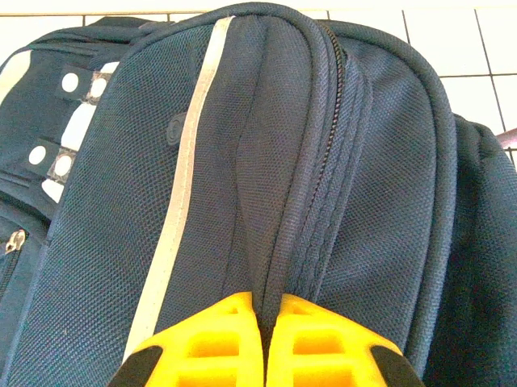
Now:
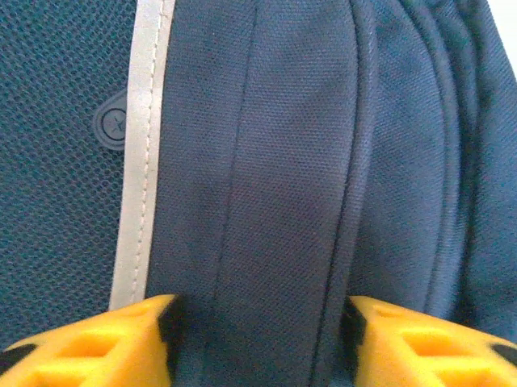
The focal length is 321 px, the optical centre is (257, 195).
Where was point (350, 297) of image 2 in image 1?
on the gripper
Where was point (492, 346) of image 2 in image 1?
on the gripper
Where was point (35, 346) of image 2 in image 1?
on the gripper
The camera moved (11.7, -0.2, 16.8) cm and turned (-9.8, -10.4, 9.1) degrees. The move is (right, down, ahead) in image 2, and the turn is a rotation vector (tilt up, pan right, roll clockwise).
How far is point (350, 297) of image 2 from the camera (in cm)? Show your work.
In image 1: it moves with the camera, so can't triangulate
Depth ≈ 8.8 cm
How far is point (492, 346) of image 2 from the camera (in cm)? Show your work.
In image 1: it moves with the camera, so can't triangulate
Depth ≈ 6.3 cm
